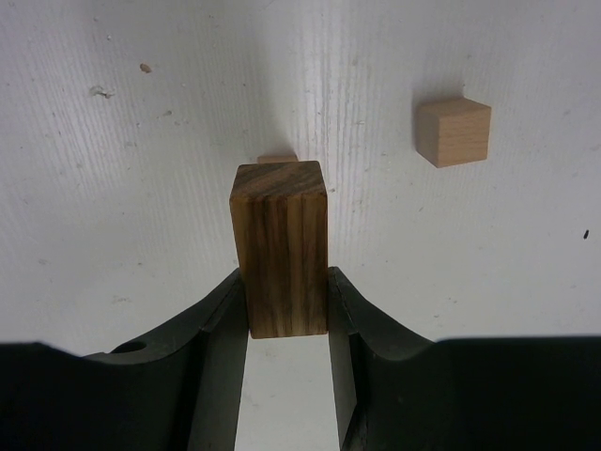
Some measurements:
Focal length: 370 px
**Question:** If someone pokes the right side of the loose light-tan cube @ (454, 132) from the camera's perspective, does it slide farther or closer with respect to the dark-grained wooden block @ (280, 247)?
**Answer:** closer

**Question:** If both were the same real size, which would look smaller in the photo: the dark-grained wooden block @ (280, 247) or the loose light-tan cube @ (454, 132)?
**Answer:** the loose light-tan cube

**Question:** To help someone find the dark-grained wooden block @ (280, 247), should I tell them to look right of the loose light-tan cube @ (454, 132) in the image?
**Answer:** no

